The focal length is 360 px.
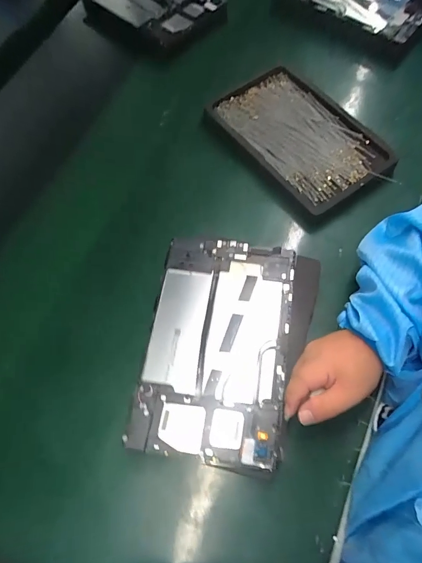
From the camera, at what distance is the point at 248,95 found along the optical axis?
552 mm

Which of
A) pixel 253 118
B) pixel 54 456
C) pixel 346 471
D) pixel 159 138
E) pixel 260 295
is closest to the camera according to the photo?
pixel 346 471

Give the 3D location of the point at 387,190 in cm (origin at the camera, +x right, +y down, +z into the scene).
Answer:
(23.7, -11.9, 48.1)

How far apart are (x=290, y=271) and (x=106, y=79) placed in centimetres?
52.3

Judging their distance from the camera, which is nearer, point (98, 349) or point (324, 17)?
point (98, 349)

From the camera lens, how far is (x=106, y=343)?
542 millimetres

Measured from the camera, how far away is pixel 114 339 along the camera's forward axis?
54.7 cm

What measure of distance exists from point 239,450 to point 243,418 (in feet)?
0.096

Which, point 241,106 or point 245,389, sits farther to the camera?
point 241,106

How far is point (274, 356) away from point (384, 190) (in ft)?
0.930

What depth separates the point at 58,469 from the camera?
47.1 centimetres

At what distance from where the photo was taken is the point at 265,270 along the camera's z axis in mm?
411

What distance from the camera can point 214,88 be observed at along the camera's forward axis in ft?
2.319

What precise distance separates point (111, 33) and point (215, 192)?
32.7 centimetres

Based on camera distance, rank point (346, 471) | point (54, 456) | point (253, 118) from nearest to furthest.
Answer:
point (346, 471) → point (54, 456) → point (253, 118)

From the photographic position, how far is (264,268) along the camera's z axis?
41.2 cm

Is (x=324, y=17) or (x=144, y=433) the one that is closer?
(x=144, y=433)

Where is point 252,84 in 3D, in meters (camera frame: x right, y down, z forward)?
(0.064, -0.287, 0.565)

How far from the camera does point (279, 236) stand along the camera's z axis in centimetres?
61.9

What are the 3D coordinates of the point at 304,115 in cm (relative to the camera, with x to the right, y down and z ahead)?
(13.3, -22.9, 52.3)

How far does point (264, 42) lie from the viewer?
2.154ft

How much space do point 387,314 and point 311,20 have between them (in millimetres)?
561

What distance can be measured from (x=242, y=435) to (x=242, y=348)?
0.089m
